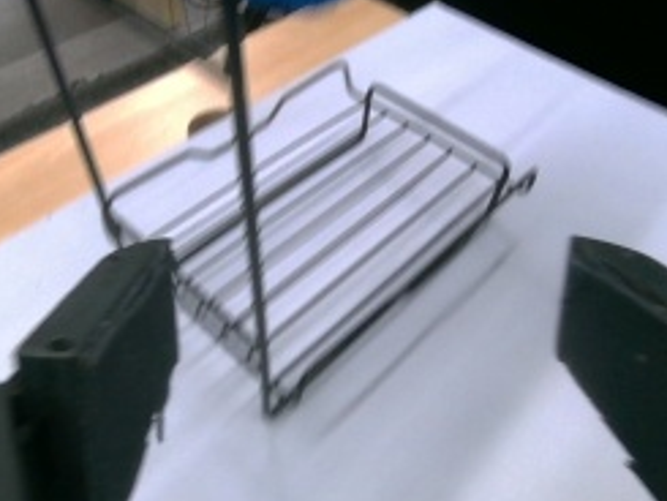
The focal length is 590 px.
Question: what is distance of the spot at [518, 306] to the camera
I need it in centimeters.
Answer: 34.0

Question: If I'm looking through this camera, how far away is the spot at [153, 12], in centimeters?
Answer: 161.3

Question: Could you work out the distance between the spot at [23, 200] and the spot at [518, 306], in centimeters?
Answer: 32.3

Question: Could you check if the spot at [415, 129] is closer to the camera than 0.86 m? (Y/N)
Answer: Y

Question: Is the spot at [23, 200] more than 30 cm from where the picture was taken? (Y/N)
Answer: Y

